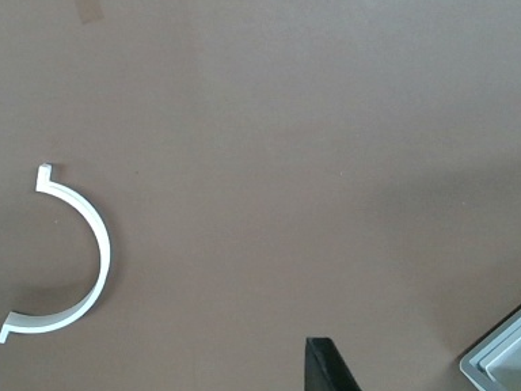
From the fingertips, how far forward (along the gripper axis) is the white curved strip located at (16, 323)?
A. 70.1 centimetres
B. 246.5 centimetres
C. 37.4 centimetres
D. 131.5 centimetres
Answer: C.
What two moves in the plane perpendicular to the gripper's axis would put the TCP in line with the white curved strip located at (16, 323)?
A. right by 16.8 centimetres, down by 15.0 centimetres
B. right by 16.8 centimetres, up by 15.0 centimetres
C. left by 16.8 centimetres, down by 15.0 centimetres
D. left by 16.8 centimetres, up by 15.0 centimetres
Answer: C.
